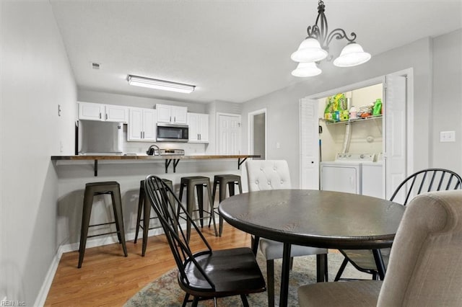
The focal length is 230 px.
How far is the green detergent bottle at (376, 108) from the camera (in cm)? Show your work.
Opposite edges: (378, 98), (376, 115)
Actual span ≈ 29.4 cm
Apparent span = √((378 - 376)² + (115 - 98)²) = 17 px
Depth = focal length · actual span / apparent span = 230 · 29.4 / 17 = 397.8 cm
